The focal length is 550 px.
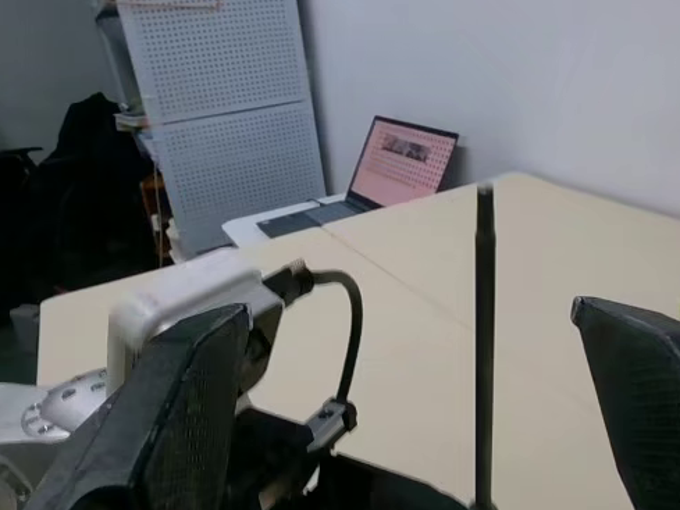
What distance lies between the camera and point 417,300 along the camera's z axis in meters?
0.568

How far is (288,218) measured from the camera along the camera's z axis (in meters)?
1.235

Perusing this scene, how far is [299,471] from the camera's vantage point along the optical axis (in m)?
0.173

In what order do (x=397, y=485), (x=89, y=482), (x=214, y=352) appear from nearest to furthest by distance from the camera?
(x=89, y=482), (x=214, y=352), (x=397, y=485)

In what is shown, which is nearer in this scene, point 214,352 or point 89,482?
point 89,482

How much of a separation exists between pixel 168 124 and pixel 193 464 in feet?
4.459

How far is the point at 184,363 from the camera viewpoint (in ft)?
0.244

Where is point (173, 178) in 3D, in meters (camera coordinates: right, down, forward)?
(-0.407, -0.187, 1.374)

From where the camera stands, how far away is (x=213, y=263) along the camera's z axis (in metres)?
0.160

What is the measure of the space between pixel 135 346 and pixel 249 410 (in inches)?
2.11

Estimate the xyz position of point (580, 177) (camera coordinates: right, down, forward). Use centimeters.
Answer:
(37.7, -12.1, 84.9)

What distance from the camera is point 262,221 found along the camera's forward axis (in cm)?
123.9

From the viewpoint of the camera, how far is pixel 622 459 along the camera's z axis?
83mm

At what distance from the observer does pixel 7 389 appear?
246 millimetres

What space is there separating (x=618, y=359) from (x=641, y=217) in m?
0.730

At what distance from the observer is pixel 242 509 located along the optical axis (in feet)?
0.493

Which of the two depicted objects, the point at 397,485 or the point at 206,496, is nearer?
the point at 206,496

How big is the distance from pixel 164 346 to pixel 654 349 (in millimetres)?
69

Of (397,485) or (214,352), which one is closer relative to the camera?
(214,352)

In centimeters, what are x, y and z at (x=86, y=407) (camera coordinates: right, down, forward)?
(-10.0, 6.1, 22.0)

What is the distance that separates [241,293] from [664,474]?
113mm

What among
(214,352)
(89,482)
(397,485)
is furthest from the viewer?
(397,485)

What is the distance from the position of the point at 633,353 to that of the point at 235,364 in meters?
0.062
